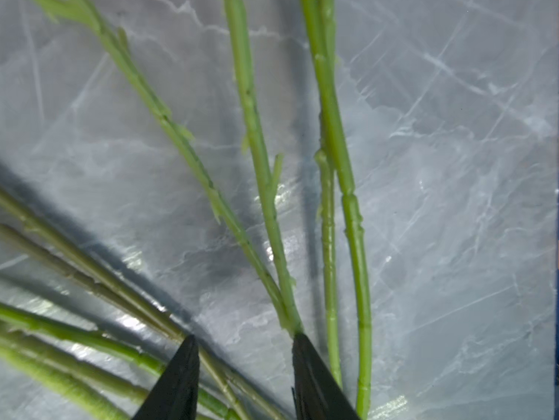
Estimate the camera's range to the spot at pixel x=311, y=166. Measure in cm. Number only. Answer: 10.2
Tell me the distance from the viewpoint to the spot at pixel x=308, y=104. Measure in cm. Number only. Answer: 9.5
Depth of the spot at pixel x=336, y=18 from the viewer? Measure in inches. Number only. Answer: 3.5
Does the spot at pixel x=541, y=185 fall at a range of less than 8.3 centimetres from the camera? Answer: No.
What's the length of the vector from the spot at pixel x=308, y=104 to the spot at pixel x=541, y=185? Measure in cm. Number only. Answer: 12.9
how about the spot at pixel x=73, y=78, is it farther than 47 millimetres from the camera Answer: Yes.
